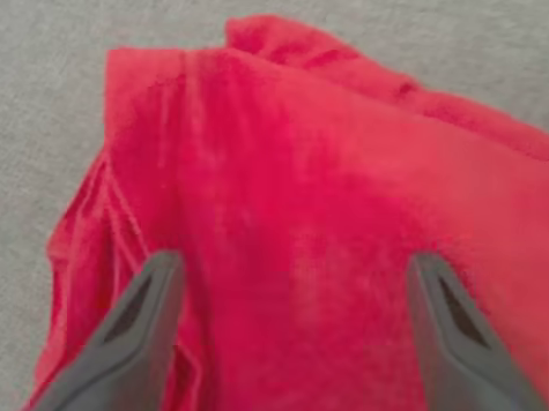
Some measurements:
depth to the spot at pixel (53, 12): 23.7 cm.
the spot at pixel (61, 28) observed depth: 23.2 cm.
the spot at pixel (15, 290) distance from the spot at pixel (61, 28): 10.7 cm.
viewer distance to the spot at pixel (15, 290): 19.7 cm.
